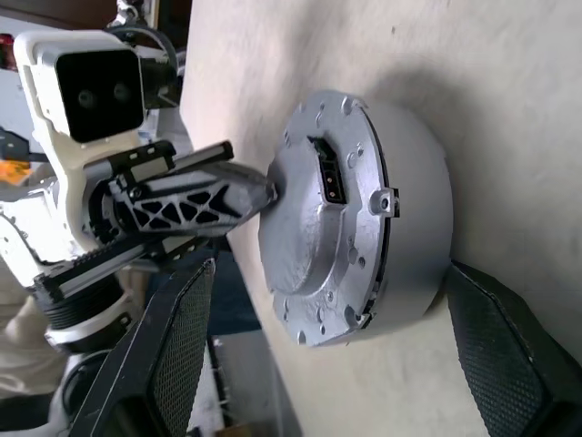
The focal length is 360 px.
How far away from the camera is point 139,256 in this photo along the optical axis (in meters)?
0.166

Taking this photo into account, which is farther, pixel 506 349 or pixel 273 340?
pixel 273 340

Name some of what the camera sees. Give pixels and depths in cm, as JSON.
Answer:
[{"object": "motor housing", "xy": [365, 219], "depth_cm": 8.9}]

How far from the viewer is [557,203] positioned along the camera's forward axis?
0.080 meters

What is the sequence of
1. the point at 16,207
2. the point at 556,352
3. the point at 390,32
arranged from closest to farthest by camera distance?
the point at 556,352 < the point at 390,32 < the point at 16,207

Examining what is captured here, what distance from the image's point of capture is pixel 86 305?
0.212 meters

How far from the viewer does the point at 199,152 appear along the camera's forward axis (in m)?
0.179

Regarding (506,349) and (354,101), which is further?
(354,101)

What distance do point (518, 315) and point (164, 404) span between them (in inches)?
2.72

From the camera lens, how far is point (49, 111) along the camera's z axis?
0.496 feet

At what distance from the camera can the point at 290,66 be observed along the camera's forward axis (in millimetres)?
212

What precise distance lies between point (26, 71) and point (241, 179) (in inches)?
4.03

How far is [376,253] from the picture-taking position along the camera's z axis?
0.086m

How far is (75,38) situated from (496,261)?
0.566ft

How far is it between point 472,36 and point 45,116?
16.6 centimetres

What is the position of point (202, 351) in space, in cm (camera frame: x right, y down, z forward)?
(-2.0, 3.1, 8.4)

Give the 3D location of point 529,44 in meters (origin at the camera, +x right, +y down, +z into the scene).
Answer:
(0.058, -0.041, 0.085)

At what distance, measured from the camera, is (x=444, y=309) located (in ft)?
0.339
